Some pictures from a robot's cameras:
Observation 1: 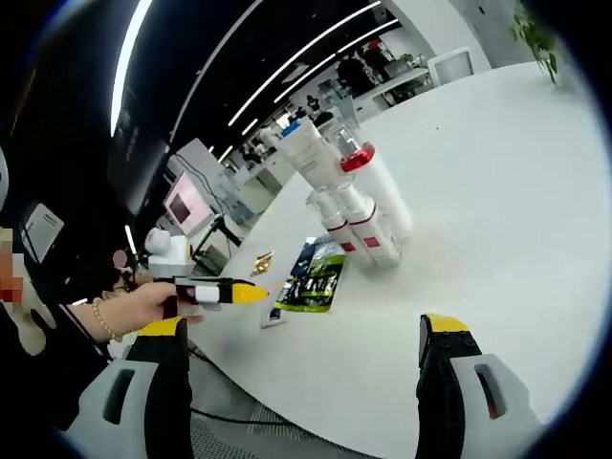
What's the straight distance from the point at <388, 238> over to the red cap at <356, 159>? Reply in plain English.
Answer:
I get 9.2 centimeters.
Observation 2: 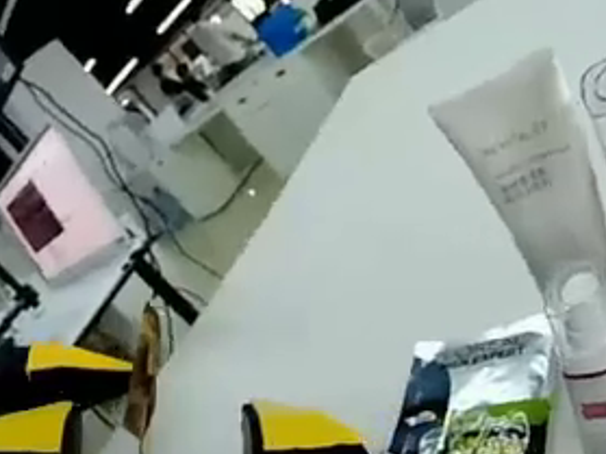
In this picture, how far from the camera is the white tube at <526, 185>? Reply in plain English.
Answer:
Maybe 18.3 centimeters.
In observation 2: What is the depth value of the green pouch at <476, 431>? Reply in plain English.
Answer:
Depth: 25.6 centimeters.
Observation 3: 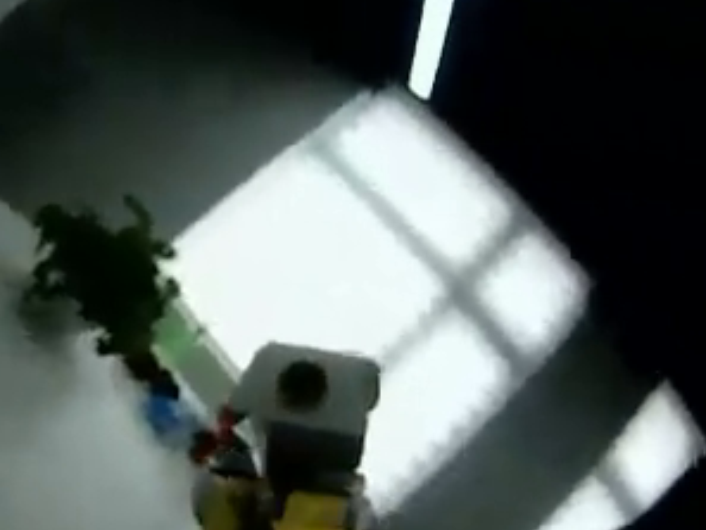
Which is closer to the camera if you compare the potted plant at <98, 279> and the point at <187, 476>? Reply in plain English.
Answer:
The potted plant at <98, 279> sits closer.
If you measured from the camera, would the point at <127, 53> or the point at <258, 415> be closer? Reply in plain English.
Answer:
The point at <258, 415>, I think.
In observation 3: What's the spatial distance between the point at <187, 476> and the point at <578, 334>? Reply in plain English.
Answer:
I get 230.3 centimeters.
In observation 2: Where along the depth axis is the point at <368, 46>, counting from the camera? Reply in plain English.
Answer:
Approximately 273.6 centimeters.
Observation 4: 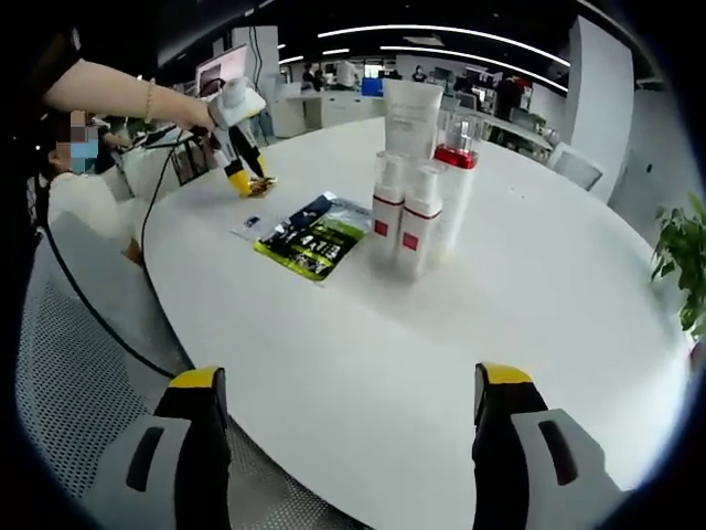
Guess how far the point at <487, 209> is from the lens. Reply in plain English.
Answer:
About 35.3 centimeters.
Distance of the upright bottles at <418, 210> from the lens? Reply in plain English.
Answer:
I'd say 18.1 centimeters.
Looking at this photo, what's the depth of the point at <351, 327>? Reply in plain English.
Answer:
Around 20.4 centimeters.
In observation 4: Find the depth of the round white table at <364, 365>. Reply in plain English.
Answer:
Around 17.8 centimeters.
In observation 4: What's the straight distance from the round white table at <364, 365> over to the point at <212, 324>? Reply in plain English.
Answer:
Straight line: 15.5 centimeters.
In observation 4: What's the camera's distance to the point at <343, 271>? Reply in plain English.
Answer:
25.2 centimeters, roughly.
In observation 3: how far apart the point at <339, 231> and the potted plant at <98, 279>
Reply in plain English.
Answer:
181.2 centimeters
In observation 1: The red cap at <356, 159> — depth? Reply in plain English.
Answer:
19.5 centimeters from the camera.
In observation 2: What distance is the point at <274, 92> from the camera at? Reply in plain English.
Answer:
It's roughly 283.2 centimeters from the lens.
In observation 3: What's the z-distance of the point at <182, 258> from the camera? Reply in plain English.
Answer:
About 255.5 centimeters from the camera.
